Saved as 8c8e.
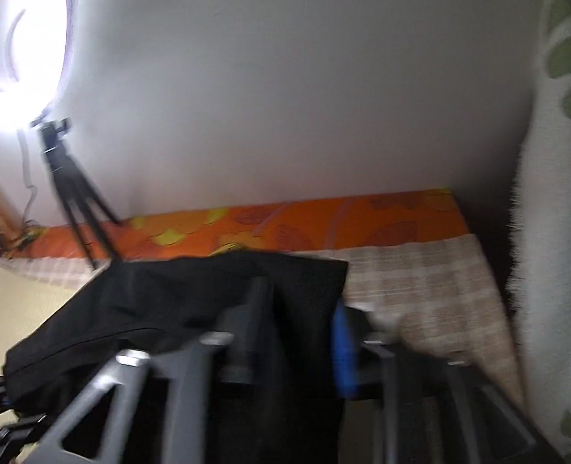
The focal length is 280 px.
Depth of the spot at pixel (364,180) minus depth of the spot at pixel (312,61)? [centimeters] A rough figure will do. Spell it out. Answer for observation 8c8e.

ten centimetres

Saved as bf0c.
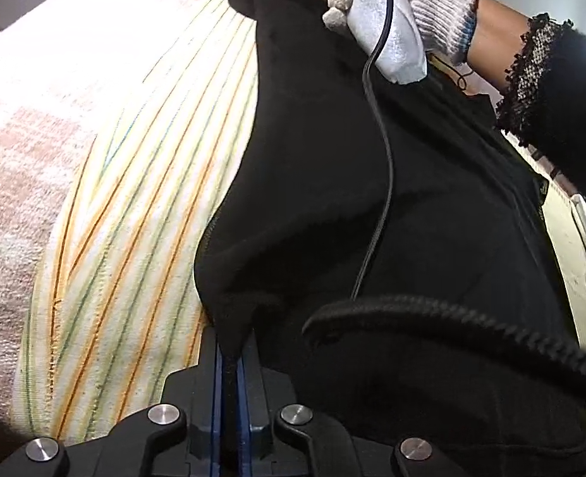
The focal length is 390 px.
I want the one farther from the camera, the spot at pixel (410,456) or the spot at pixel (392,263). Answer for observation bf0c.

the spot at pixel (392,263)

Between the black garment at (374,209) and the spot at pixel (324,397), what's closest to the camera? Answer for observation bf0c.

the spot at pixel (324,397)

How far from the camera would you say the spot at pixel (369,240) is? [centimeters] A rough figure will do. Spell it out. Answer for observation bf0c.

twenty-one centimetres

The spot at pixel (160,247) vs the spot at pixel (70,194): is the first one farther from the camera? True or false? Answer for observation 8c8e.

true

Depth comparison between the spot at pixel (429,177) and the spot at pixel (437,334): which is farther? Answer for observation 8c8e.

the spot at pixel (429,177)

